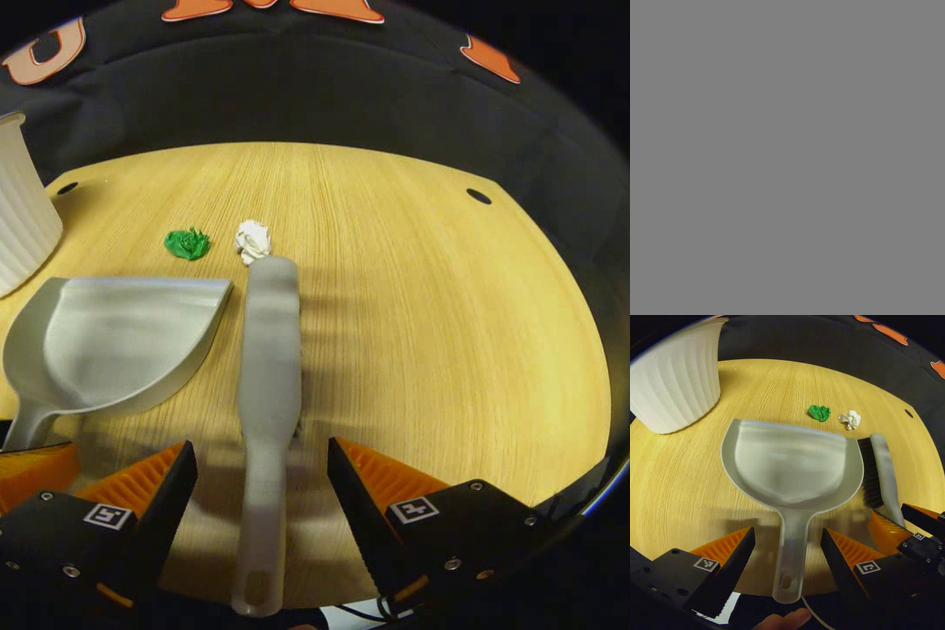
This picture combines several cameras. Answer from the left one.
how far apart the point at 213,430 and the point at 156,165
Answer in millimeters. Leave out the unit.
521
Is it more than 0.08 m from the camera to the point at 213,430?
Yes
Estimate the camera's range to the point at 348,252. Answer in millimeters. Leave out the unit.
278
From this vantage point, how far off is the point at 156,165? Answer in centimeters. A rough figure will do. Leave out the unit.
39
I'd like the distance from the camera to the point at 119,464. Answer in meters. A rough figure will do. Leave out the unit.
0.14
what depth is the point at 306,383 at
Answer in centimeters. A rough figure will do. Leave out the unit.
19
